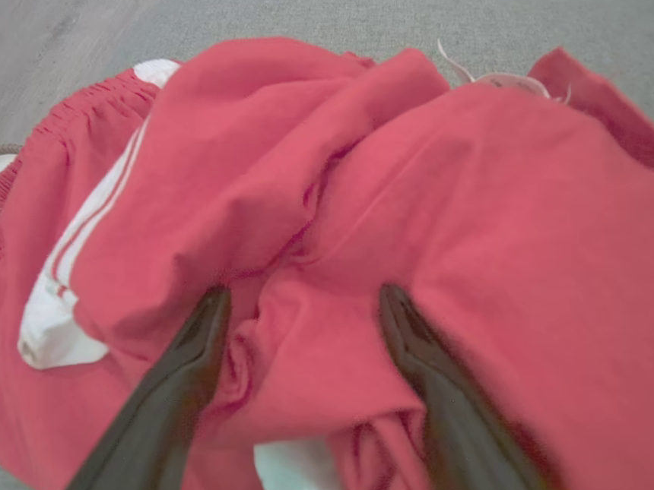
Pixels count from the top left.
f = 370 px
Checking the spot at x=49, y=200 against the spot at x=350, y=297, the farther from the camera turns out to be the spot at x=49, y=200.
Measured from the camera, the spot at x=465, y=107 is 3.8 inches away.
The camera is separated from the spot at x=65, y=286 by 3.9 inches.
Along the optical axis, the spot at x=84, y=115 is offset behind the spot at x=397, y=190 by 1.7 inches.
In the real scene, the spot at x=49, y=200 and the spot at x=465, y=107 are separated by 5.3 inches, point to point.
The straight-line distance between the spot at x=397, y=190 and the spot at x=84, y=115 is 4.8 inches.
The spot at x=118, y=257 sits 3.5 inches from the camera.
